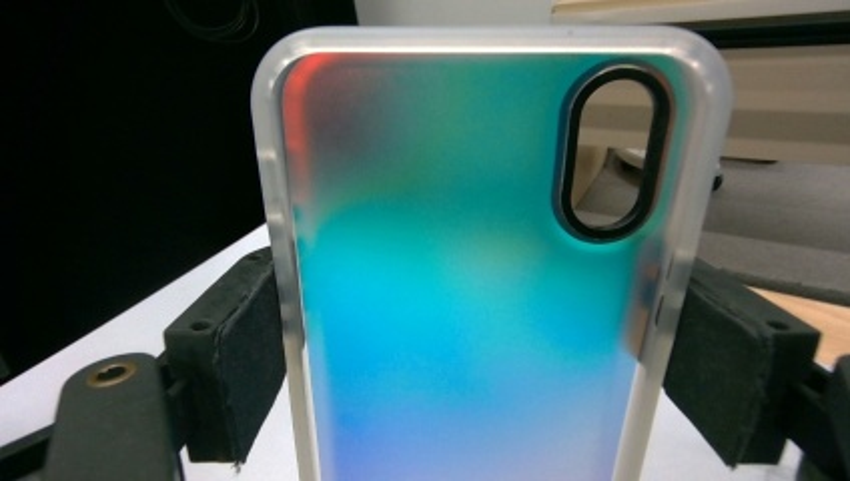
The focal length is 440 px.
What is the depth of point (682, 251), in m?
0.077
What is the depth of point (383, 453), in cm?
9.6
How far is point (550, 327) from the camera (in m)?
0.085
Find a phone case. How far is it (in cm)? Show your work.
Position in the image: (472, 301)
Edges: (273, 253), (694, 253)
Apparent span = 694 - 273 = 421 px
Physical span ≈ 7.6 cm
Distance = focal length * physical span / apparent span = 440 * 7.6 / 421 = 7.9 cm
